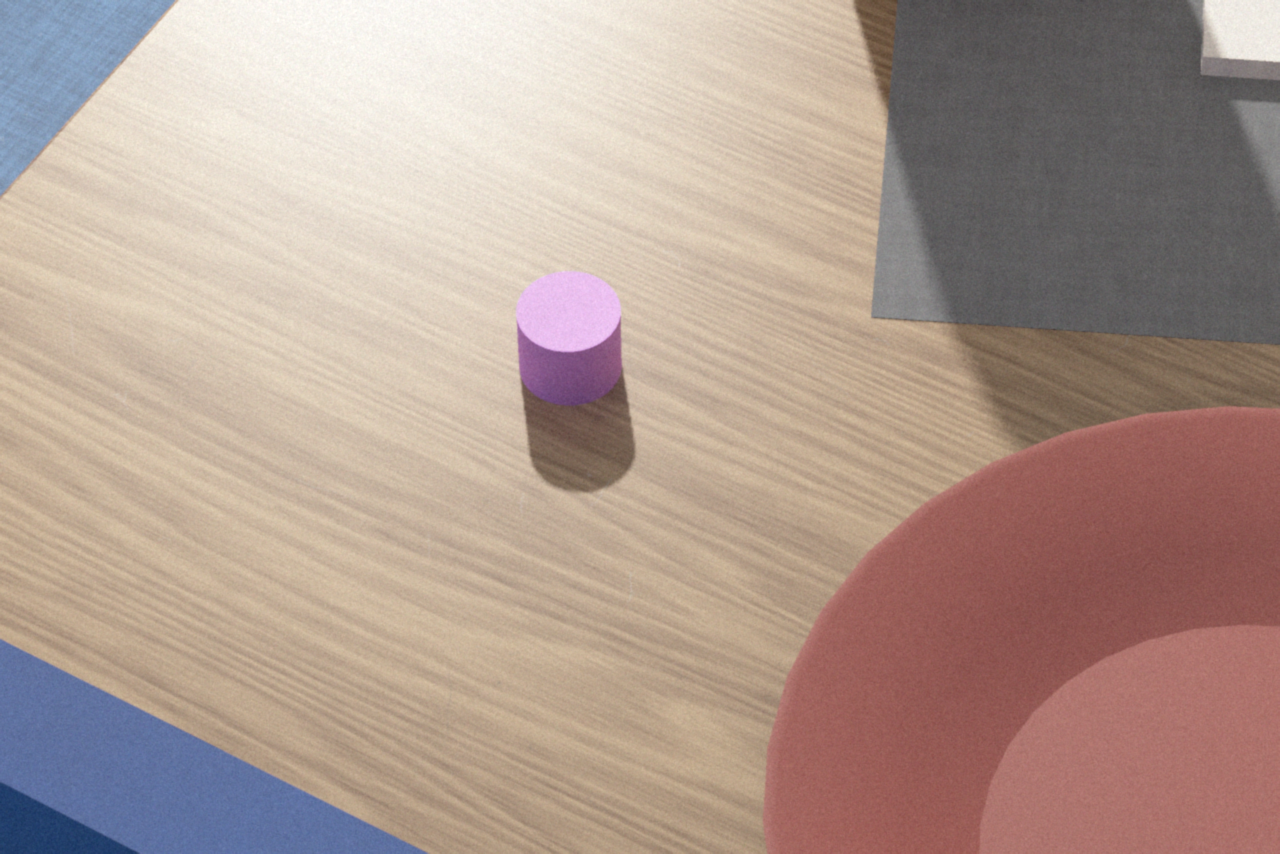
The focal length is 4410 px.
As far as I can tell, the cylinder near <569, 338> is 41 in from the camera.
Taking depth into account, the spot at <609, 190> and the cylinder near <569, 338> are 3 in apart.
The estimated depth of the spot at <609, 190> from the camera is 43 in.
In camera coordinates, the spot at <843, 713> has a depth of 38 in.
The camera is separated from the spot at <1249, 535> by 40 in.
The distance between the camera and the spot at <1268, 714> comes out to 39 in.
